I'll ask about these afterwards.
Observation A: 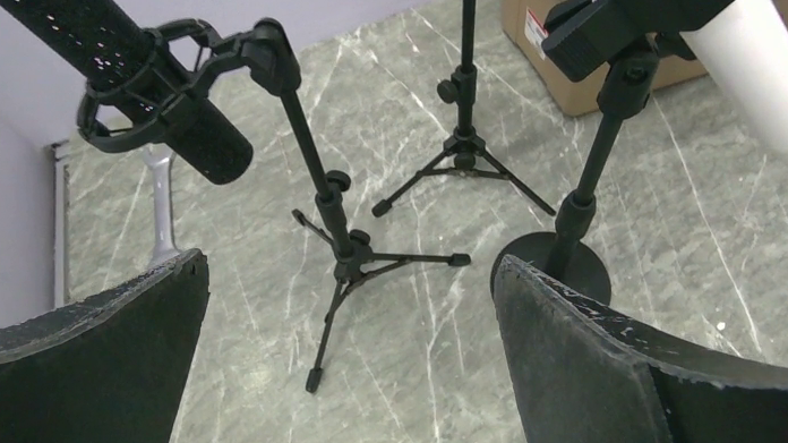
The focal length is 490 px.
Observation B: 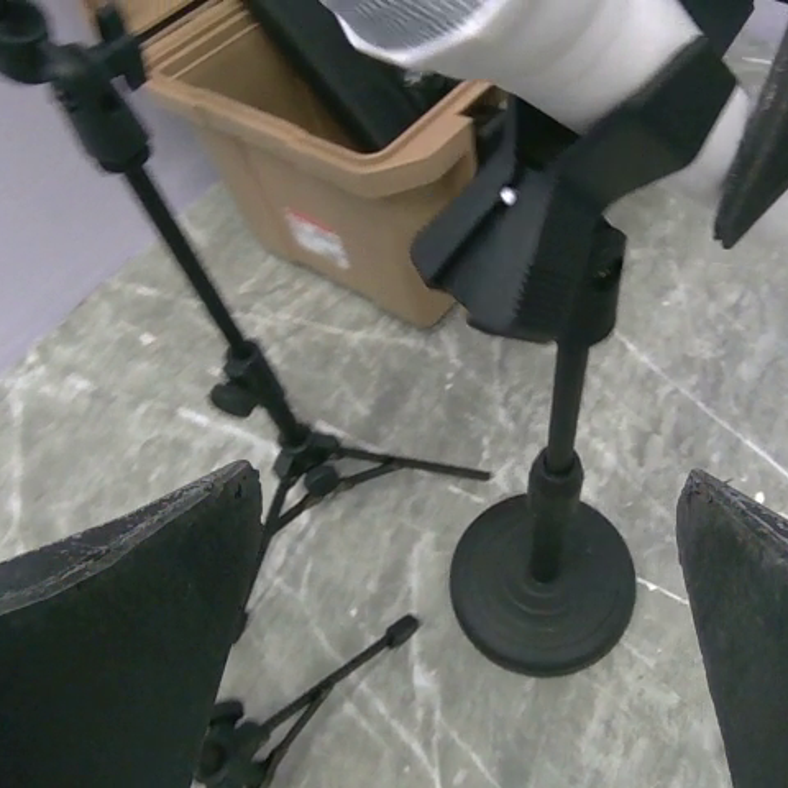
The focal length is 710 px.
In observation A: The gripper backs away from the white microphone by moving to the left.
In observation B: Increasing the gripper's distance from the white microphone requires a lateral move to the left.
